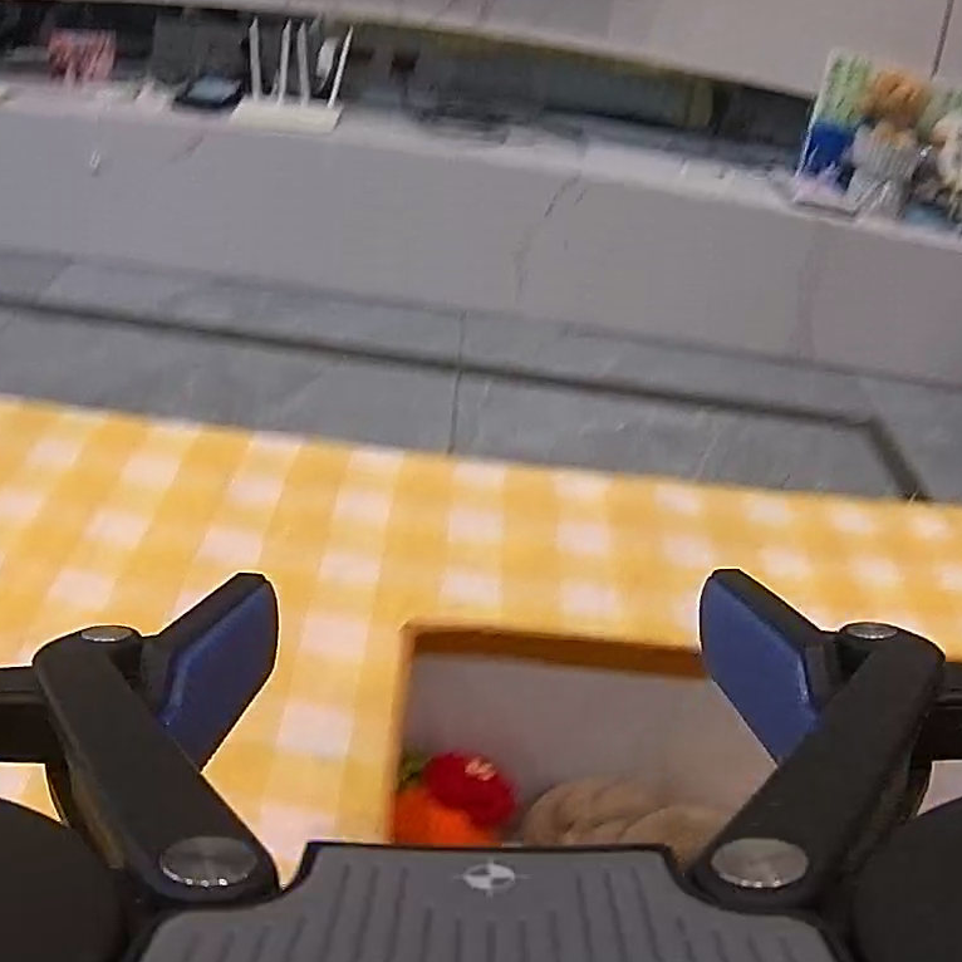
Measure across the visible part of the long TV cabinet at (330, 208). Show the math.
Physical span ~ 31.5 cm
Endpoints: (319, 289), (342, 123)
Span in the image = sqrt((342 - 319)**2 + (289 - 123)**2) = 168 px
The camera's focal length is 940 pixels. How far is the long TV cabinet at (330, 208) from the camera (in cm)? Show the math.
Distance = focal length * physical span / span in the image = 940 * 31.5 / 168 = 176.2 cm
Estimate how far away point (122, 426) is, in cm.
55.1
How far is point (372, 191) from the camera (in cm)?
165.8
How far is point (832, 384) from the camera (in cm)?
174.4
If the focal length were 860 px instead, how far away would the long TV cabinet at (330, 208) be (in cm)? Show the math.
Distance = focal length * physical span / span in the image = 860 * 31.5 / 168 = 161.2 cm
